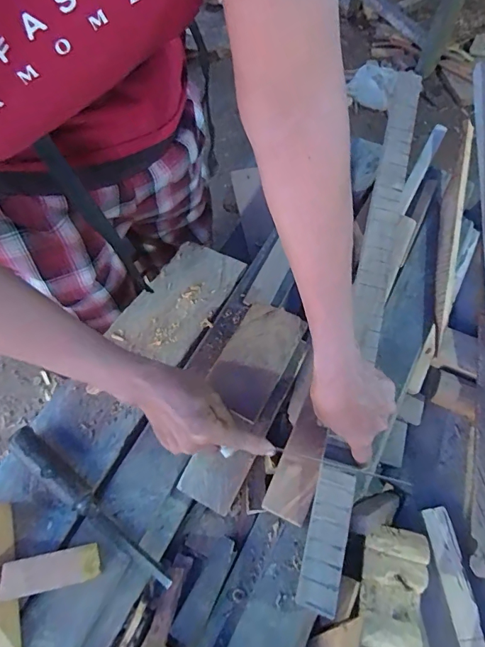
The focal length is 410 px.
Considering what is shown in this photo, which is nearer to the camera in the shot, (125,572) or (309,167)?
(309,167)

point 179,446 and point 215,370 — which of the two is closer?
point 179,446

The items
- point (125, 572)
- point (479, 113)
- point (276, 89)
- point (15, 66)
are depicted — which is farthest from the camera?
point (479, 113)

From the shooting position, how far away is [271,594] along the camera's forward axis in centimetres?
45.6

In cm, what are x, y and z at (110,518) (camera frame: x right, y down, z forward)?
(-14.4, 21.4, 48.1)

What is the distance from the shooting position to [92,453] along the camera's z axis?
1.710 ft

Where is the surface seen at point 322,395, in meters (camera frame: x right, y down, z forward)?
(0.077, 0.067, 0.392)

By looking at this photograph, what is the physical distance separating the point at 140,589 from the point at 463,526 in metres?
0.383

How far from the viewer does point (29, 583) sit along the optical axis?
43.2 centimetres

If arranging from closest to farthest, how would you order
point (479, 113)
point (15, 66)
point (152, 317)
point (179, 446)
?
point (15, 66) < point (179, 446) < point (152, 317) < point (479, 113)

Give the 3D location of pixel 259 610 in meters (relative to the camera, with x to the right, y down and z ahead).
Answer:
(0.019, 0.300, 0.450)

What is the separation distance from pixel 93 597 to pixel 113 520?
0.075m

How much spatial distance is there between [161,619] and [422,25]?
223.7cm

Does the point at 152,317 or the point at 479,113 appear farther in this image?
the point at 479,113

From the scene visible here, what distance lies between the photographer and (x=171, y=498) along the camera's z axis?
497 millimetres

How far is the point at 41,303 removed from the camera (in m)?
0.404

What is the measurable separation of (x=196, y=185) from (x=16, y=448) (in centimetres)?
41.3

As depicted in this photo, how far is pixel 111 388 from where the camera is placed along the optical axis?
425 millimetres

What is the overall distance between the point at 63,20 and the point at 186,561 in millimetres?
525

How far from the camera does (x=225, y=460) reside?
1.616 ft

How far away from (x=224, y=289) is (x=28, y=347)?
27.3 cm

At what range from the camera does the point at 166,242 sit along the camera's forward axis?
801 mm

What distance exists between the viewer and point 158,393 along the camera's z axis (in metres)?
0.424
